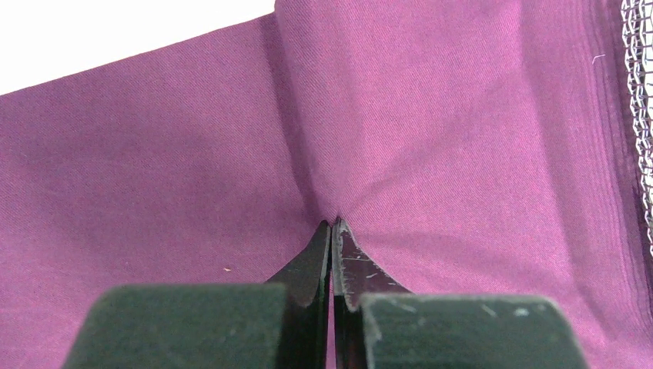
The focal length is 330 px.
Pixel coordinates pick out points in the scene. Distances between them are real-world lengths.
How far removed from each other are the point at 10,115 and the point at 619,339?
30.2 cm

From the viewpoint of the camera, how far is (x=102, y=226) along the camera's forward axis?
14.2cm

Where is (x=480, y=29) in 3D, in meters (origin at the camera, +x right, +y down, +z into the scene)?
(0.061, -0.064, 0.135)

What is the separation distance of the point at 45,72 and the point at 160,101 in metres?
0.04

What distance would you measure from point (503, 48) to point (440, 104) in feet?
0.11

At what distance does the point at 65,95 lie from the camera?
126 millimetres

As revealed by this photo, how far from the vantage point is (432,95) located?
140 mm

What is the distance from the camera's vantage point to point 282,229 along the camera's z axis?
151 mm

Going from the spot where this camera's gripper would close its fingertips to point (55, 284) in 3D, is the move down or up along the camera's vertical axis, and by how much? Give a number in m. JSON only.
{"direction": "down", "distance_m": 0.025}

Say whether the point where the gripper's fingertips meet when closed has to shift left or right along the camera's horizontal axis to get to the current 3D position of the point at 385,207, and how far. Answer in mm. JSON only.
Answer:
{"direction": "right", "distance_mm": 24}

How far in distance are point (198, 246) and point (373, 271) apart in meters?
0.09

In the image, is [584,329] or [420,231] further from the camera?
[584,329]

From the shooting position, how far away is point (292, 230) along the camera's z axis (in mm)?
152

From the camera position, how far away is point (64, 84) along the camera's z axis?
12.5 cm

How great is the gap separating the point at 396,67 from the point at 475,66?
0.03m

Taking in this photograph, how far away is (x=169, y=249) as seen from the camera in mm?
148

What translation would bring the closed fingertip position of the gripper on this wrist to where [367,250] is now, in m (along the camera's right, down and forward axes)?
(0.016, 0.012, 0.005)

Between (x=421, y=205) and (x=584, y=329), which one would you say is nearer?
(x=421, y=205)

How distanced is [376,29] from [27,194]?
15.6 cm

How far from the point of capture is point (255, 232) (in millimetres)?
150

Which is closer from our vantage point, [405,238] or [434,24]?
[434,24]

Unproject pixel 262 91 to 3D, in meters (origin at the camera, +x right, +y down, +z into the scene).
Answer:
(-0.028, -0.038, 0.135)

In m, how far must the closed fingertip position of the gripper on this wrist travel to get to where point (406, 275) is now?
0.04

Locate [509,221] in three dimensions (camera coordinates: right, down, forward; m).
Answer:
(0.083, 0.018, 0.155)

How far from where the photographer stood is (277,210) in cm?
14.8
